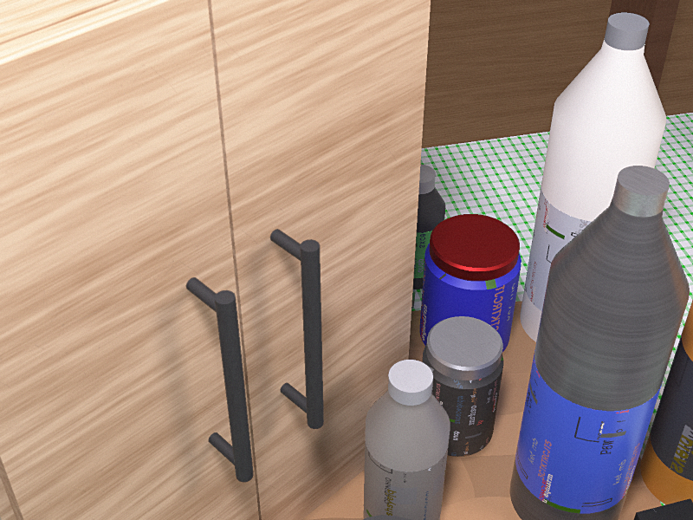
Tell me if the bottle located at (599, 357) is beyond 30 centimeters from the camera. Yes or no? Yes
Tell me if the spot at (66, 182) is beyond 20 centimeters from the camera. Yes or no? Yes
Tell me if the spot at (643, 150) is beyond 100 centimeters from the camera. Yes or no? No
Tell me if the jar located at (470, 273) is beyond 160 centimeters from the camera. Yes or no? No
